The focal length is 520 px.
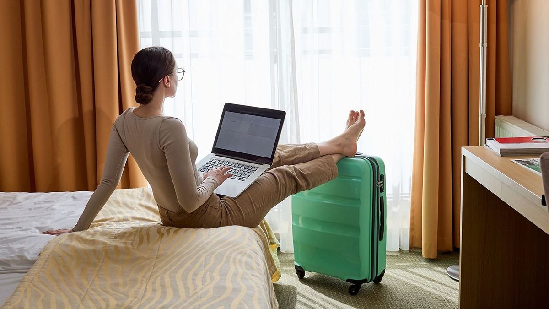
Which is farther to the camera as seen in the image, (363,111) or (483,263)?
(363,111)

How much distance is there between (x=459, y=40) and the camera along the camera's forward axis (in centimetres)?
284

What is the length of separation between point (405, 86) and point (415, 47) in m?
0.22

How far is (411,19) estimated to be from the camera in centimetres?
291

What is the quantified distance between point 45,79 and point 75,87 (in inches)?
6.9

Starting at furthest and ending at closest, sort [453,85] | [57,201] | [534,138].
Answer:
[453,85]
[57,201]
[534,138]

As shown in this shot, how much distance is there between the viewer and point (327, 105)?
301 centimetres

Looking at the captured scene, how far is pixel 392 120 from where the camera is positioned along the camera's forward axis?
3008mm

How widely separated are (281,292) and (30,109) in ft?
5.75

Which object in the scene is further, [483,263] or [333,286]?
[333,286]

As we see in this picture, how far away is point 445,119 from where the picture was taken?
9.47ft

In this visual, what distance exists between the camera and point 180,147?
5.87ft

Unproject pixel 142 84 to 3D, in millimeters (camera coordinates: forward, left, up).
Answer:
(1896, 482, 257)

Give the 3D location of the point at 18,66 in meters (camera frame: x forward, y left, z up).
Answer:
(2.95, 1.46, 0.50)

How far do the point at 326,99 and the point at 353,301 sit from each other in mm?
1166

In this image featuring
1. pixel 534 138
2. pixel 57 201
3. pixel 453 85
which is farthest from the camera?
pixel 453 85

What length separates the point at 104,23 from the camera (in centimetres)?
286

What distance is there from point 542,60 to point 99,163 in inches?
93.9

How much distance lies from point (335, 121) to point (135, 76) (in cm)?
142

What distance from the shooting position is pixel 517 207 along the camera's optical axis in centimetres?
157

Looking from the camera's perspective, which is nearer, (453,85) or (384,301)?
(384,301)

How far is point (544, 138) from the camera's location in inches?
77.3

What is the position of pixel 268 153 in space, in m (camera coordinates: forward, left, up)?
(2.34, 0.03, 0.00)
